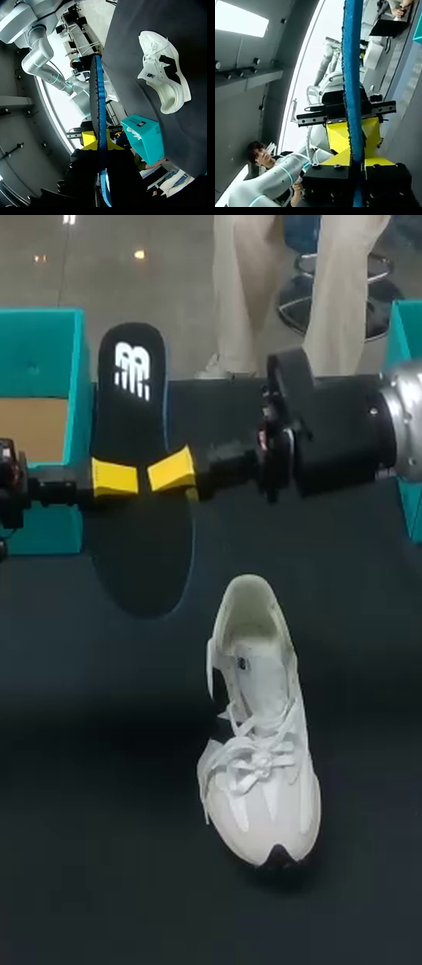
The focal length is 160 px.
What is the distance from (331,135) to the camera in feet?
0.475

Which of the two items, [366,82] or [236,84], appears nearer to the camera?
[366,82]

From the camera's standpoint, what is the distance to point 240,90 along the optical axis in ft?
9.933

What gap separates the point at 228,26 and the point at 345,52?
1973 millimetres

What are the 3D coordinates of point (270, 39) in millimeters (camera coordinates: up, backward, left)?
(1746, -4151, 1429)

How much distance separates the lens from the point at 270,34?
4045 mm

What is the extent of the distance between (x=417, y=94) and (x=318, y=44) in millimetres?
4265

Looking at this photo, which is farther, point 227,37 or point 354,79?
point 227,37

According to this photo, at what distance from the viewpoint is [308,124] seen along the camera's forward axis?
0.215 m

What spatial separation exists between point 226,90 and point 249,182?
264.6cm

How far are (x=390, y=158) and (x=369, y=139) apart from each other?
682 mm

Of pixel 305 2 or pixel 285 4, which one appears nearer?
pixel 285 4

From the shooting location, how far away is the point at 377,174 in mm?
75

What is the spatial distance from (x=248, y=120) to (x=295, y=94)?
176.7cm

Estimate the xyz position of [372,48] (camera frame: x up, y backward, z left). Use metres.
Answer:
(0.651, -1.722, -0.614)

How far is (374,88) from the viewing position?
1.502 meters

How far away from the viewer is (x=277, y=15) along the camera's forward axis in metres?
3.865

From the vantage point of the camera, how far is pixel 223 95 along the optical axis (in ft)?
8.220

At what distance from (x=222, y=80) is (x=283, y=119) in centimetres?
302.0

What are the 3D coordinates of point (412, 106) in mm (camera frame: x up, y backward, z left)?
(-18, -622, -413)

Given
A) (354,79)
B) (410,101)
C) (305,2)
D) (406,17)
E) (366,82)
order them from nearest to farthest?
(354,79) < (410,101) < (406,17) < (366,82) < (305,2)

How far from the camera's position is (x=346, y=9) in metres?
0.071

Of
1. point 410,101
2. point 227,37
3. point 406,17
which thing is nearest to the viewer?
point 410,101
